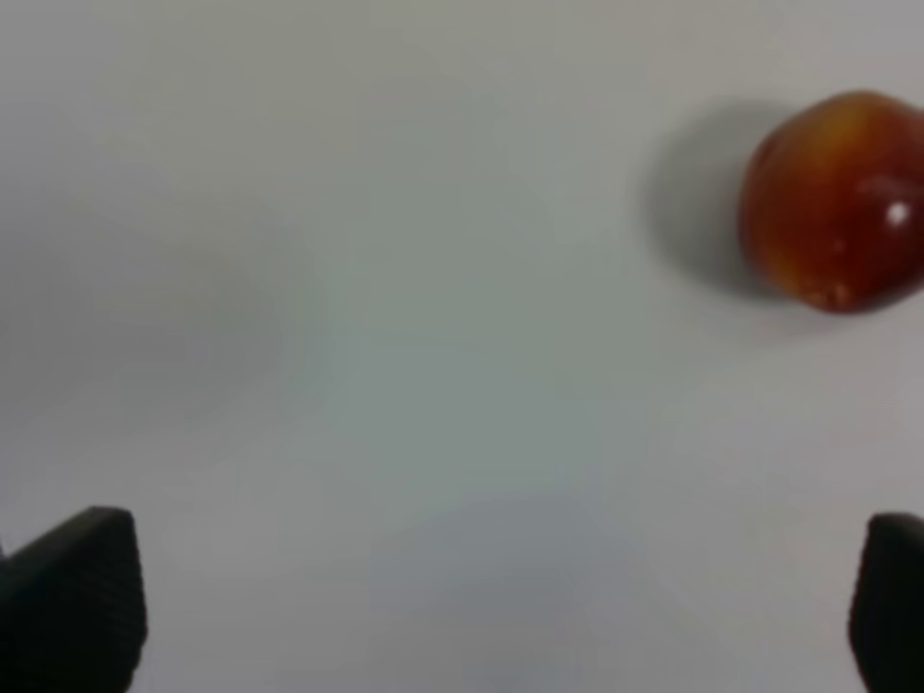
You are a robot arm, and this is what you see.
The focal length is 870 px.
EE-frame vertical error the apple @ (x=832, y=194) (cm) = up: 1.1
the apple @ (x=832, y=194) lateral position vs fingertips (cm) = right: 11.4
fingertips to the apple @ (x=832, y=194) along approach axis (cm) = 17.9
